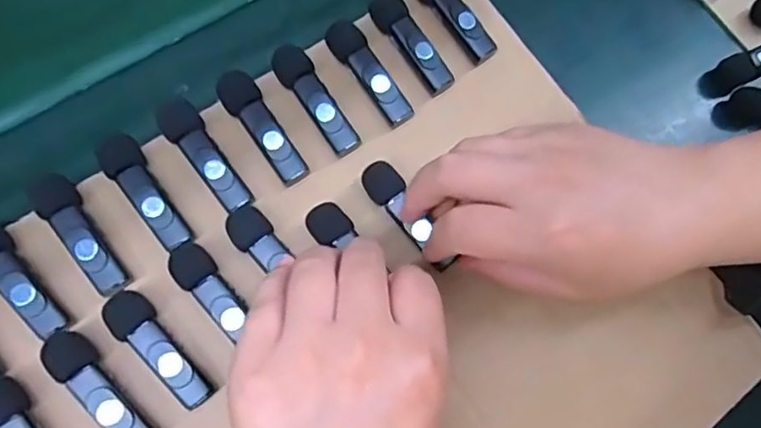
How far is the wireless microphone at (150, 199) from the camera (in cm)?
28.9
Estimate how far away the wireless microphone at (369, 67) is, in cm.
31.9
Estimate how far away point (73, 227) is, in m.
0.28
